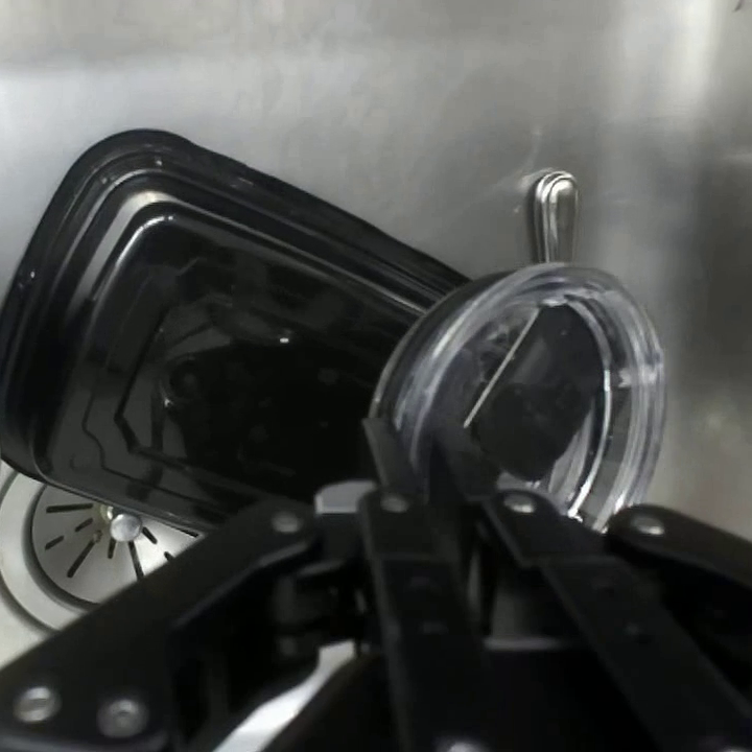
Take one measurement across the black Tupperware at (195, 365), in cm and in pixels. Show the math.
Real size ≈ 13.6 cm
Edges: (125, 506), (286, 183)
Apparent size = √((286 − 125)² + (506 − 183)²) = 361 px
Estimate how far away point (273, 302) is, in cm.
26.8
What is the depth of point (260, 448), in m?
0.28
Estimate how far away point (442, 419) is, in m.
0.17
